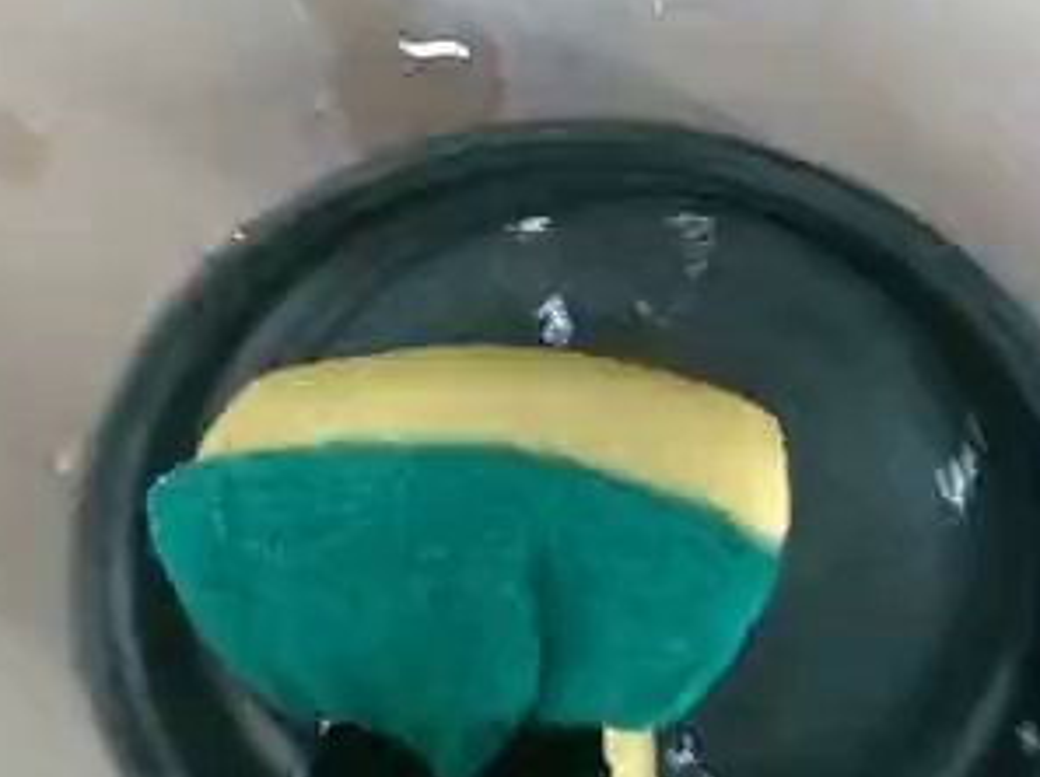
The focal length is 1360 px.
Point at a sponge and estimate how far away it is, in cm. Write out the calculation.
Pixel: (449, 547)
Edges: (394, 736), (527, 352)
Size in the image = sqrt((527 - 394)^2 + (736 - 352)^2) = 406 px
Real size ≈ 4.4 cm
Depth = focal length * real size / size in the image = 1360 * 4.4 / 406 = 14.7 cm
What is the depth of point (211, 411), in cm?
22.0
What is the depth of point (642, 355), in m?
0.221
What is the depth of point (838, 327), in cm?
21.6
